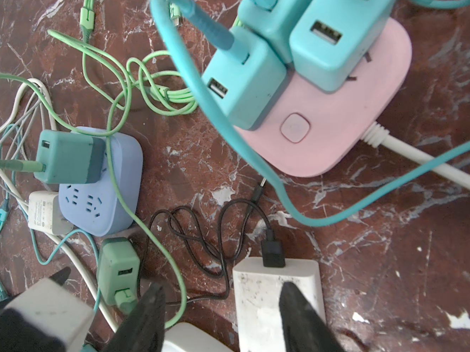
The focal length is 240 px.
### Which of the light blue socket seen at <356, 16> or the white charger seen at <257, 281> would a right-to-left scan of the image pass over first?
the light blue socket

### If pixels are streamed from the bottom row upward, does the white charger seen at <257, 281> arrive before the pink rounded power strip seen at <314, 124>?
yes

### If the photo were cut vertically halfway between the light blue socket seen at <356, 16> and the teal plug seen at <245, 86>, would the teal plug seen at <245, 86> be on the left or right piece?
left

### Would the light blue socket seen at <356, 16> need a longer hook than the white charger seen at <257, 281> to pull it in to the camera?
no

